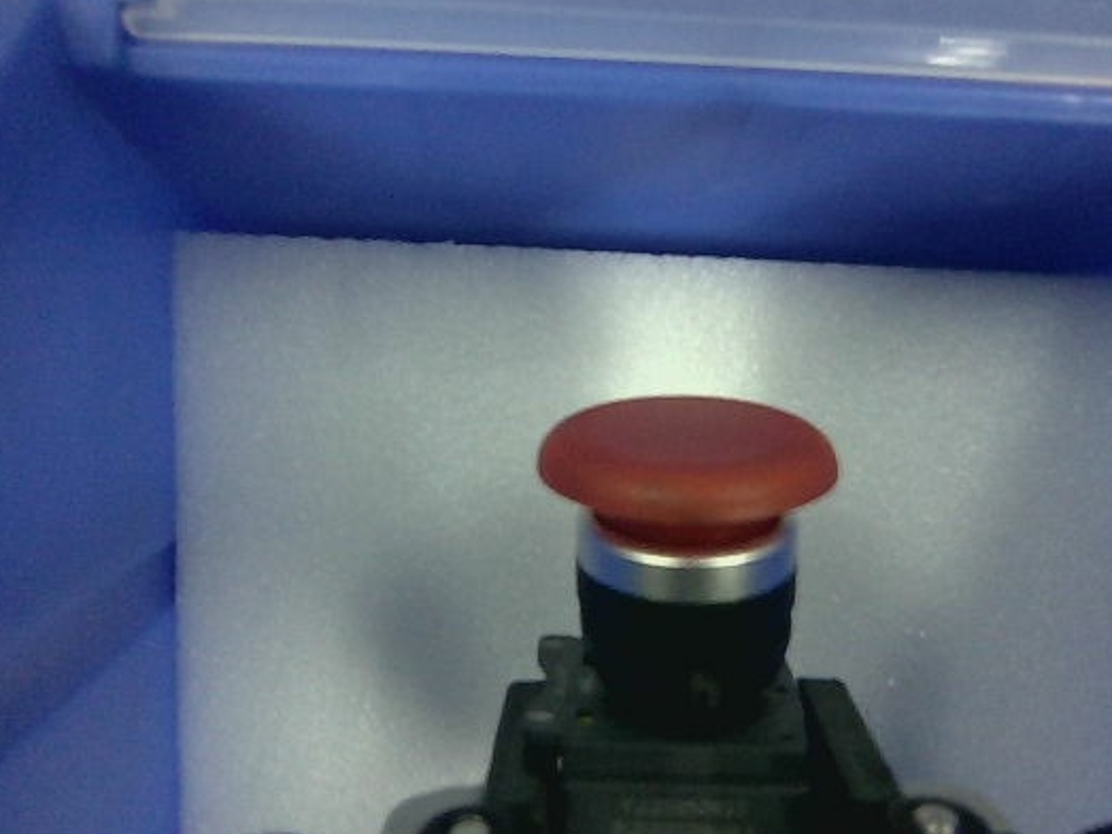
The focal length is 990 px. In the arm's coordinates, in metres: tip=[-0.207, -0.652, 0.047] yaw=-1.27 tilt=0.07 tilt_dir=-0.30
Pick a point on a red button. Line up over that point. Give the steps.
Red button: pixel (675, 471)
Where the gripper would land: (674, 741)
Gap right in the image ≈ -0.002 m
Gap up in the image ≈ 0.048 m
Image right, in the arm's axes = (cos(yaw), sin(yaw)) = (cos(-1.27), sin(-1.27)) = (0.296, -0.955)
Image up, in the arm's axes = (-sin(yaw), cos(yaw)) = (0.955, 0.296)
Move = gap right × image right + gap up × image up = -0.002 × (0.296, -0.955) + 0.048 × (0.955, 0.296) = (0.045, 0.016) m
New position = tip + move = (-0.207, -0.652) + (0.045, 0.016) = (-0.162, -0.636) m
Distance to move = √(0.045² + 0.016²) = 0.048 m
Lined up to begin with (within 0.02 m)? 0.048 ≥ 0.02, so no
